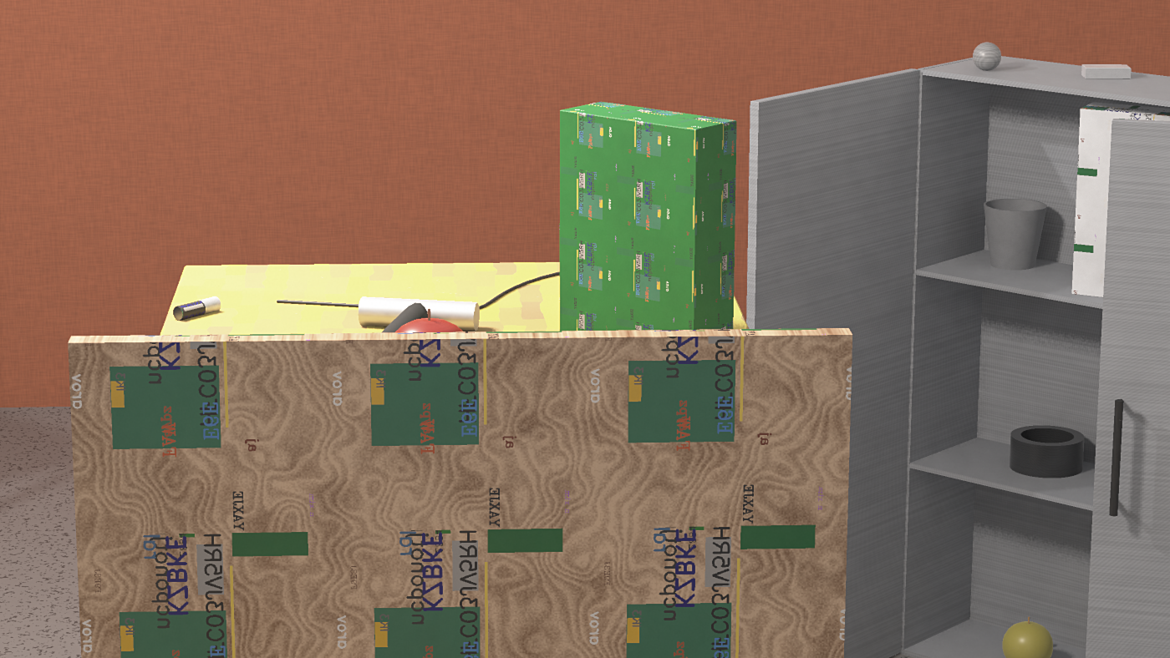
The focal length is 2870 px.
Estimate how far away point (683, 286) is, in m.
2.558
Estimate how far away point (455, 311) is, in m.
2.657
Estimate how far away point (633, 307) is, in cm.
259.9
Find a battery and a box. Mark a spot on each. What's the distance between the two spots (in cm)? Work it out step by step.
Battery: pixel (196, 308), depth ≈ 270.9 cm
Box: pixel (646, 219), depth ≈ 257.0 cm
Difference across the image ≈ 42.9 cm
Depth difference = 270.9 - 257.0 = 13.9 cm
Straight-line distance = sqrt(difference across the image^2 + depth difference^2) = sqrt(42.9^2 + 13.9^2) = 45.1 cm
